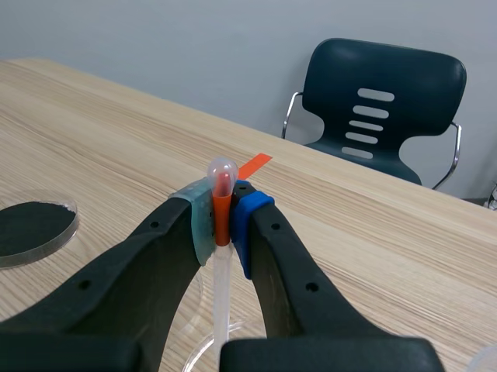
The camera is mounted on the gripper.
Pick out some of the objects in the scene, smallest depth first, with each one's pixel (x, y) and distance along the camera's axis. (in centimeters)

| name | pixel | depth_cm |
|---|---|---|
| petri dish | [203, 359] | 19.2 |
| petri dish | [186, 316] | 21.5 |
| petri dish | [35, 224] | 26.7 |
| dark green chair | [370, 98] | 90.3 |

